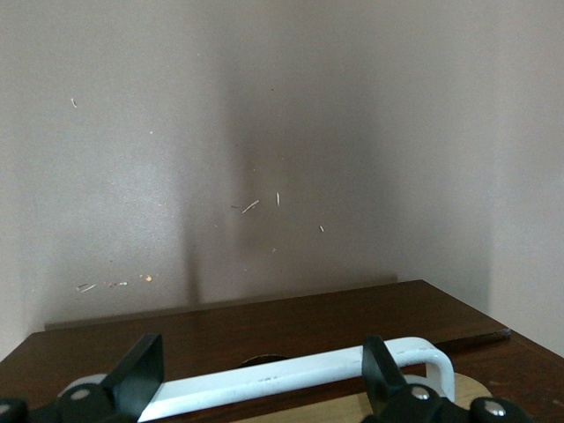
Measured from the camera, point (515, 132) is 32.6 cm away.
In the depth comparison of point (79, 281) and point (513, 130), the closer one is point (79, 281).
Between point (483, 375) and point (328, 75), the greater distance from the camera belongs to point (328, 75).
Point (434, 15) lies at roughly 29.4 cm from the camera.
